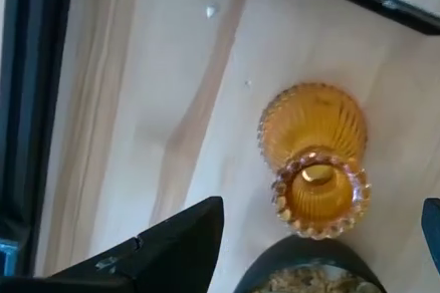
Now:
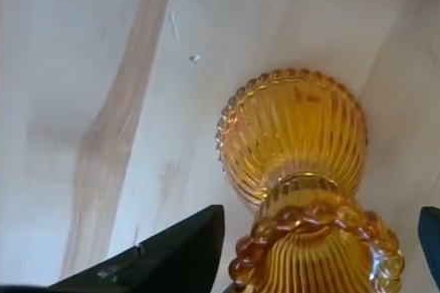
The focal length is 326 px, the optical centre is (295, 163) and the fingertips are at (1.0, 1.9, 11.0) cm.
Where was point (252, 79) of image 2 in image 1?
[286, 90]
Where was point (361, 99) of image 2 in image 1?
[364, 109]
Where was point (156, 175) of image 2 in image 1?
[217, 164]
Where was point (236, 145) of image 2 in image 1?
[273, 138]
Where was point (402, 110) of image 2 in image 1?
[395, 117]
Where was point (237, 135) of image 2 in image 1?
[274, 130]
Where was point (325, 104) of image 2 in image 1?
[336, 107]
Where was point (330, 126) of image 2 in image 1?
[337, 123]
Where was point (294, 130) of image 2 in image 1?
[314, 125]
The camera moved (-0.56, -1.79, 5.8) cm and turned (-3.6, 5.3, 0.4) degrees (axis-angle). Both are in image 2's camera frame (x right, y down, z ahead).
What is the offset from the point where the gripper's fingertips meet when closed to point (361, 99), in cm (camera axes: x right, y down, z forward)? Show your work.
Same point in image 1: (364, 109)
Lens distortion: small
Corrected for the turn = (364, 109) rotated by (3.6, -5.3, -0.4) degrees = (333, 88)
Parallax in x = 333 - 361 = -28 px
Pixels from centre = 333 - 295 = 38 px
Depth = (focal length * move right - pixels from centre * move ahead) / parallax = (326 * (-0.56) - 38 * 5.8) / (-28) = (-182.56 - 220.4) / (-28) = -402.96 / (-28) = 14.4 cm
Right of the camera = (x - centre x) * depth / focal length = (361 - 295) * 14.4 / 326 = 2.9 cm
Down from the camera = (y - centre y) * depth / focal length = (99 - 163) * 14.4 / 326 = -2.8 cm
Offset = (right, down, depth) - fingertips = (2.9, -2.8, 14.4) - (1.0, 1.9, 11.0) = (1.9, -4.7, 3.4) cm
Would closing now pinch that exact spot? no
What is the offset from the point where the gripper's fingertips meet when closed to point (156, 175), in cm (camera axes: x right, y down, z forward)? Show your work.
Same point in image 1: (217, 164)
Lens distortion: small
Corrected for the turn = (217, 164) rotated by (3.6, -5.3, -0.4) degrees = (184, 144)
Parallax in y = 144 - 175 = -31 px
Pixels from centre = 144 - 163 = -19 px
Depth = (focal length * move down - pixels from centre * move ahead) / parallax = (326 * (-1.79) - (-19) * 5.8) / (-31) = (-583.54 - (-110.2)) / (-31) = -473.34 / (-31) = 15.3 cm
Right of the camera = (x - centre x) * depth / focal length = (156 - 295) * 15.3 / 326 = -6.5 cm
Down from the camera = (y - centre y) * depth / focal length = (175 - 163) * 15.3 / 326 = 0.6 cm
Offset = (right, down, depth) - fingertips = (-6.5, 0.6, 15.3) - (1.0, 1.9, 11.0) = (-7.5, -1.3, 4.3) cm
Would closing now pinch that exact spot? no
